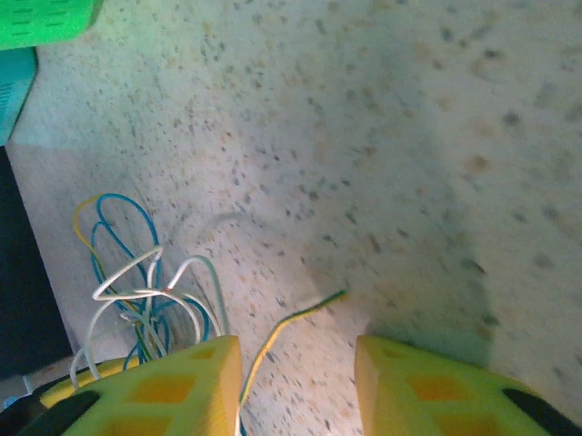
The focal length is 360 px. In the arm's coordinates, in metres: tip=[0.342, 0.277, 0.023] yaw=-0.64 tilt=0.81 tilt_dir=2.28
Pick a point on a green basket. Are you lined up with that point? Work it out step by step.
Green basket: at (31, 23)
Going straight down, the gripper lands at: (329, 332)
Gap right in the image ≈ -0.122 m
Gap up in the image ≈ 0.095 m
Image right, in the arm's axes = (cos(yaw), sin(yaw)) = (cos(-0.64), sin(-0.64)) = (0.802, -0.597)
Image up, in the arm's axes = (-sin(yaw), cos(yaw)) = (0.597, 0.802)
Move = gap right × image right + gap up × image up = -0.122 × (0.802, -0.597) + 0.095 × (0.597, 0.802) = (-0.041, 0.149) m
New position = tip + move = (0.342, 0.277) + (-0.041, 0.149) = (0.301, 0.426) m
Length of the move = √((-0.041)² + 0.149²) = 0.155 m
Lined up (within 0.02 m)? 0.155 ≥ 0.02, so no
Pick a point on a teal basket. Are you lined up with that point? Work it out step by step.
Teal basket: at (16, 63)
Going straight down, the gripper lands at: (329, 332)
Gap right in the image ≈ -0.260 m
Gap up in the image ≈ 0.096 m
Image right, in the arm's axes = (cos(yaw), sin(yaw)) = (cos(-0.64), sin(-0.64)) = (0.802, -0.597)
Image up, in the arm's axes = (-sin(yaw), cos(yaw)) = (0.597, 0.802)
Move = gap right × image right + gap up × image up = -0.260 × (0.802, -0.597) + 0.096 × (0.597, 0.802) = (-0.151, 0.232) m
New position = tip + move = (0.342, 0.277) + (-0.151, 0.232) = (0.191, 0.509) m
Length of the move = √((-0.151)² + 0.232²) = 0.277 m
Lined up (within 0.02 m)? 0.277 ≥ 0.02, so no
